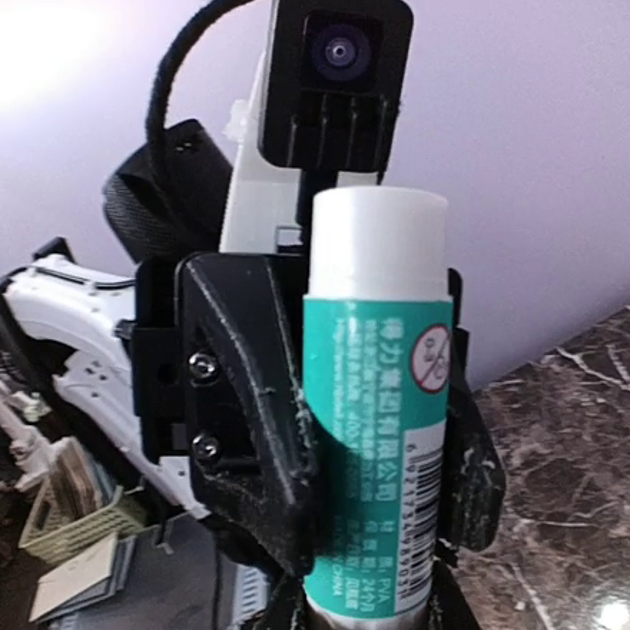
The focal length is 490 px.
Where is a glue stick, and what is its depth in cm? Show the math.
Location: (380, 309)
Endpoints: (318, 430), (444, 430)
Size in pixels = 444 - 318 = 126 px
Real size ≈ 1.9 cm
Depth = focal length * real size / size in pixels = 490 * 1.9 / 126 = 7.4 cm
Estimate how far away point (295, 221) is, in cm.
14.2
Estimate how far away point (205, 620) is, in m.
0.49
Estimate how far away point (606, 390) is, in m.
0.51
